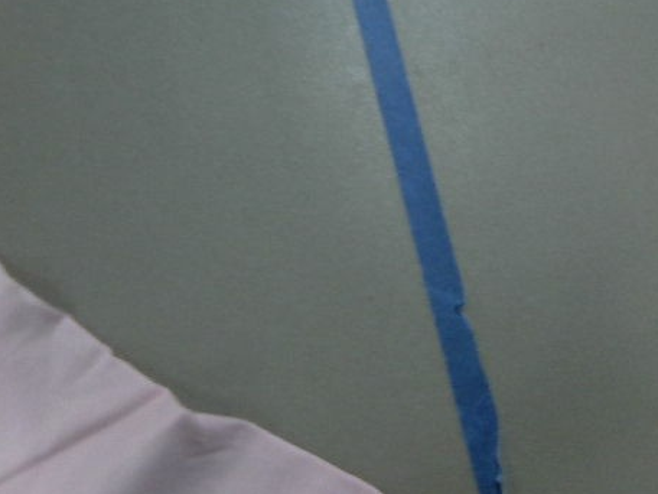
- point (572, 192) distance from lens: 184 millimetres
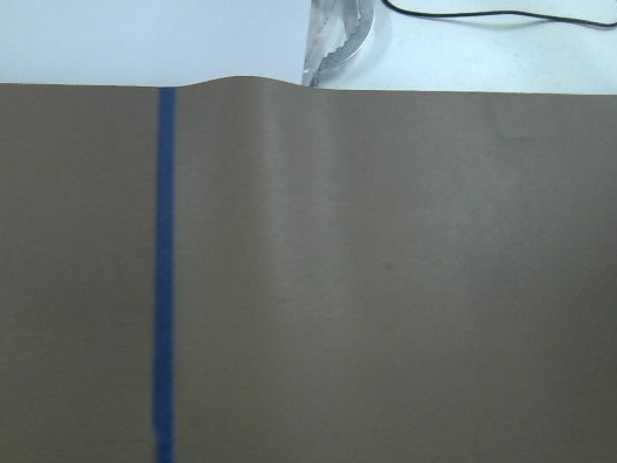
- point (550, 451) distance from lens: 272 millimetres
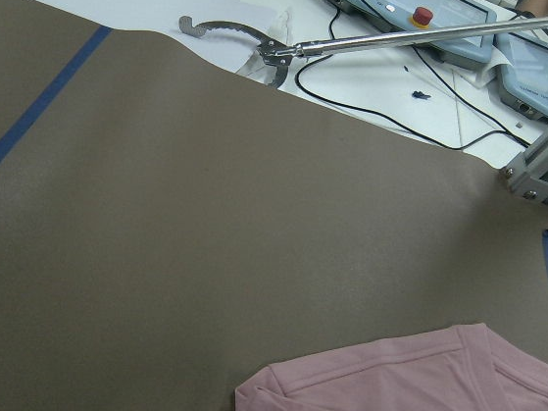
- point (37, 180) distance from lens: 276 millimetres
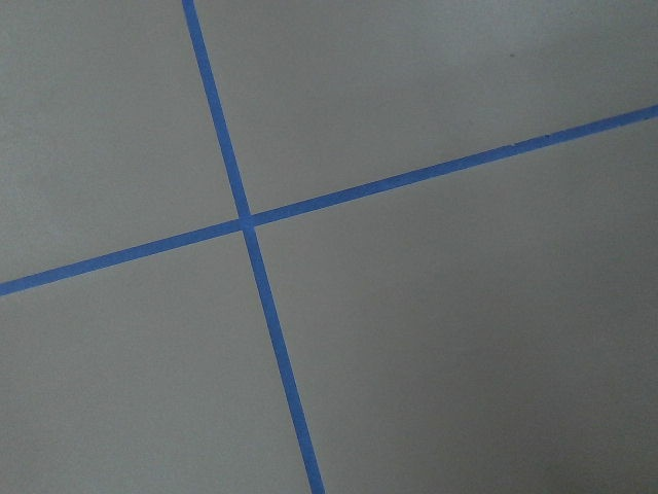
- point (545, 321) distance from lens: 397 millimetres
